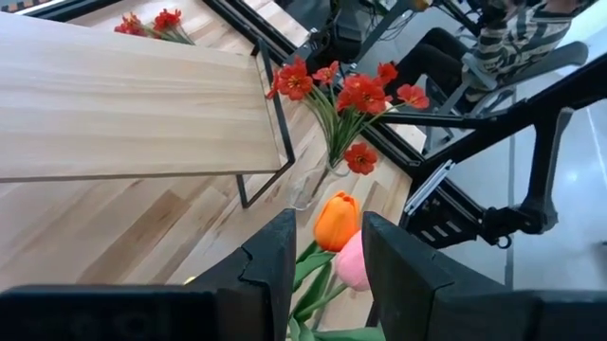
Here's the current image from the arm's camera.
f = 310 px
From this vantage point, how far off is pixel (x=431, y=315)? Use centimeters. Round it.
6 cm
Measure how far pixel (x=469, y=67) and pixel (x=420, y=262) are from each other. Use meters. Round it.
1.83 m
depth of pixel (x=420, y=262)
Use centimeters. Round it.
7 cm
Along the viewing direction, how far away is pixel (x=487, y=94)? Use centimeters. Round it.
162 cm
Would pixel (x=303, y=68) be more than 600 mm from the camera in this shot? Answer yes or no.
No
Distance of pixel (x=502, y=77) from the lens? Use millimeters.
1513 mm
